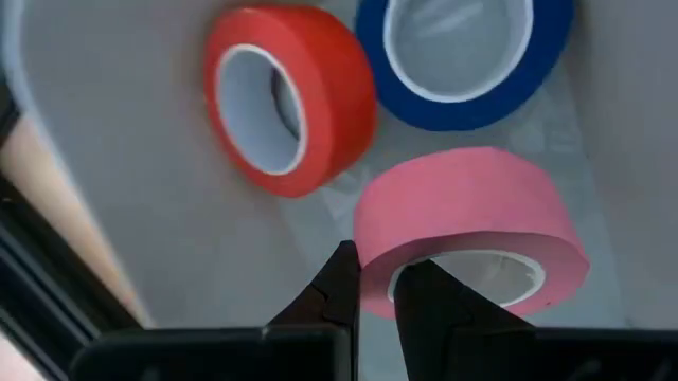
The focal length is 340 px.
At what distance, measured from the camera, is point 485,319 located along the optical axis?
0.061 metres

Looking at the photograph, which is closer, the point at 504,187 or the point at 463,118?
the point at 504,187

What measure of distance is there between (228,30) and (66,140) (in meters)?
0.056

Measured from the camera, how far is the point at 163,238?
0.322ft

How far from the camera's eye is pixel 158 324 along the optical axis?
0.093 m

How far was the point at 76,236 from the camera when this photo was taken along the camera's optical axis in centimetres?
20.6

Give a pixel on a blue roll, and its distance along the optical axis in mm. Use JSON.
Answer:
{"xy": [462, 52], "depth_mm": 111}

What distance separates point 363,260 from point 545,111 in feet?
0.293

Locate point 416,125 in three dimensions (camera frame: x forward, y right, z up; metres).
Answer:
(0.114, 0.025, 0.023)

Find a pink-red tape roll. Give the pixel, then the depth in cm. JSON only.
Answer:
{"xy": [465, 212], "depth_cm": 7.7}

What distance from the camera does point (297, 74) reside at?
10.1 cm

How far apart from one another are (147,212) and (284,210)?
0.061 meters

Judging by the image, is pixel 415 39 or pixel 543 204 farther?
pixel 415 39

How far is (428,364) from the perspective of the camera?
7.3 cm

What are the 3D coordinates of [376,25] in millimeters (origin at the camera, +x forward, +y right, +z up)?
(107, 11, 53)

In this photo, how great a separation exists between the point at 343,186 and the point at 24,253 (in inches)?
7.88

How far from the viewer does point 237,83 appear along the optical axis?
12.7cm

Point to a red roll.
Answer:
[288,97]

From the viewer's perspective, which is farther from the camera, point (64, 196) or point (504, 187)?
point (64, 196)

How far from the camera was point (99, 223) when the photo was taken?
85 mm
